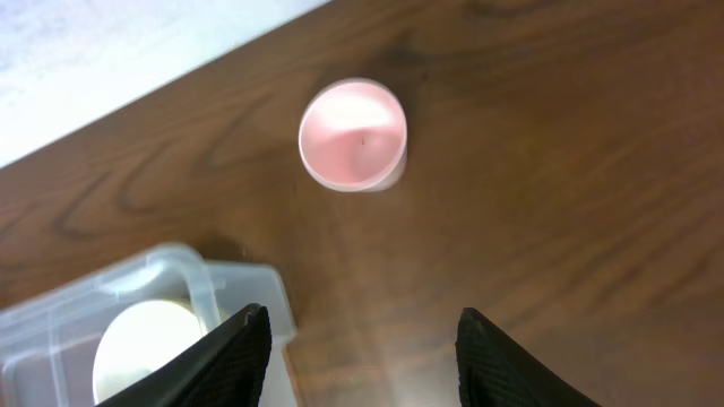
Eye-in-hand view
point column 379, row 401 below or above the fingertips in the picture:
below
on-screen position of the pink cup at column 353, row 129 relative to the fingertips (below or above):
above
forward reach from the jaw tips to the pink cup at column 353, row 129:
26.4 cm
